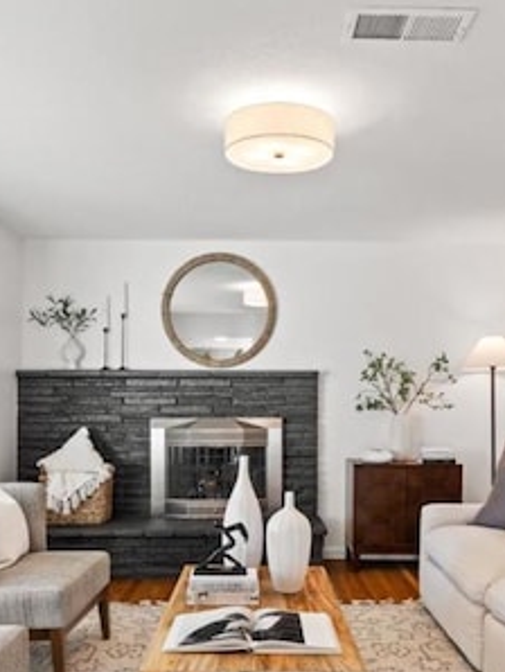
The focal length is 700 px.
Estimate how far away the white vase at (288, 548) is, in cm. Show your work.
Endpoints: (288, 490), (288, 593)
True span ≈ 39.1 cm
Span in the image = 593 - 490 = 103 px
Depth = focal length × true span / span in the image = 700 × 39.1 / 103 = 265.7 cm
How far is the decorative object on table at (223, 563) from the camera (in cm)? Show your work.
Endpoints: (223, 524), (223, 603)
True span ≈ 28.9 cm
Span in the image = 603 - 524 = 79 px
Depth = focal length × true span / span in the image = 700 × 28.9 / 79 = 256.1 cm
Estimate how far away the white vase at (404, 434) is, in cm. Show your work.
Endpoints: (404, 412), (404, 461)
True span ≈ 34.9 cm
Span in the image = 461 - 412 = 49 px
Depth = focal length × true span / span in the image = 700 × 34.9 / 49 = 498.6 cm
